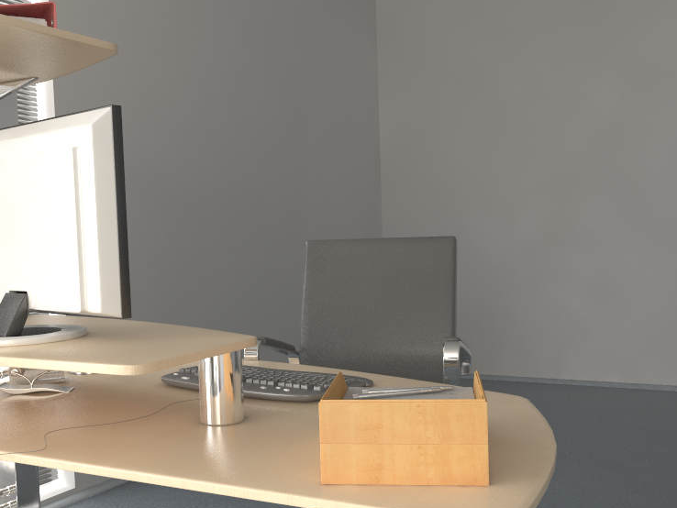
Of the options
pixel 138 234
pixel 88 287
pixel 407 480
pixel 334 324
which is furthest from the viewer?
pixel 138 234

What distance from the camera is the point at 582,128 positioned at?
5.33 meters

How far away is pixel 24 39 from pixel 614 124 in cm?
439

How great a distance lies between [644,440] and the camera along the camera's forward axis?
3968mm

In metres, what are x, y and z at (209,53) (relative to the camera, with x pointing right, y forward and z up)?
(-0.66, 4.18, 1.02)

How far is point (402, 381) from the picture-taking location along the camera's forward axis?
183cm

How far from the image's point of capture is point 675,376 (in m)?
5.12

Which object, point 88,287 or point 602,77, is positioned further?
point 602,77

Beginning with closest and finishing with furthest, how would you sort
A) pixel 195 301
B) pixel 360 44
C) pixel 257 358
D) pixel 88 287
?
1. pixel 88 287
2. pixel 257 358
3. pixel 195 301
4. pixel 360 44

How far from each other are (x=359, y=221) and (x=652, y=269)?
1.93 metres

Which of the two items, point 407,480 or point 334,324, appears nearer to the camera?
point 407,480

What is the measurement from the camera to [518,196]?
553cm

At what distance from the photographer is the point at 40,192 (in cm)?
149

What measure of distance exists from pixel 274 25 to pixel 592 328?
2.78 metres

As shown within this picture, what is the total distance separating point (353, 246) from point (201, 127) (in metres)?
1.80

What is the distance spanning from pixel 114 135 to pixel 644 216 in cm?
441

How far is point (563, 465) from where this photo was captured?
3.60 m

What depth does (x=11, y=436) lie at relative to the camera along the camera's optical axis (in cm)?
142

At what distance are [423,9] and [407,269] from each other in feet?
12.3

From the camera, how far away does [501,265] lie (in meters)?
5.61

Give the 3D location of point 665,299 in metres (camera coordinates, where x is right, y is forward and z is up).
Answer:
(2.05, 5.13, -0.29)

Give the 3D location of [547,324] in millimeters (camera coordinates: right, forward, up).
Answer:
(1400, 5476, -472)

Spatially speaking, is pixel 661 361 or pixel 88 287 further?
pixel 661 361
